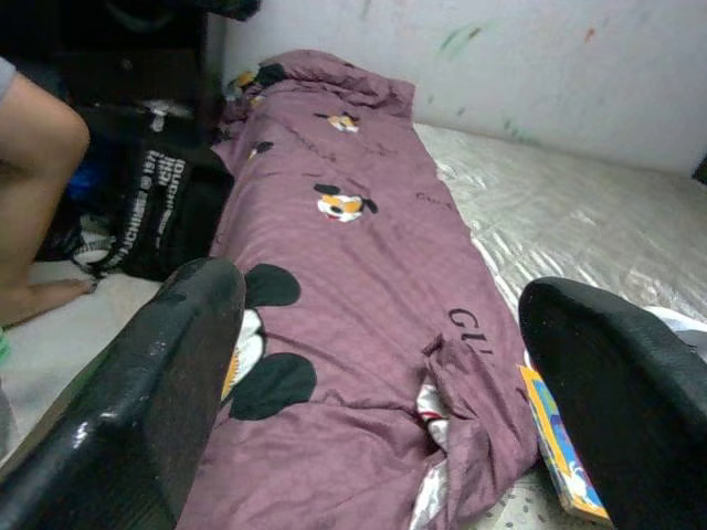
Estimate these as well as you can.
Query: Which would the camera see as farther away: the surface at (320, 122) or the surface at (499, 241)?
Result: surface at (320, 122)
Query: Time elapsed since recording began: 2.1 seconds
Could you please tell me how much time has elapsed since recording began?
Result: The time elapsed since recording began is 2.1 seconds.
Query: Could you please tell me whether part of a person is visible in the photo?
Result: Yes, a person's bare limb can be seen at the left side.
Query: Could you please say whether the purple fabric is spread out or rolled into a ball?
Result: The purple fabric is spread out lengthwise, with some wrinkles and bunched ends.
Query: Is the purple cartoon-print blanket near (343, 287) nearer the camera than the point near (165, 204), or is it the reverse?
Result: purple cartoon-print blanket
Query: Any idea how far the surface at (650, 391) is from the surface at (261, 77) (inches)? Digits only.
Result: 52.8
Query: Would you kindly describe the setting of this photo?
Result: It is an indoor room with a pale, marked wall and a light-coloured covering on the floor.
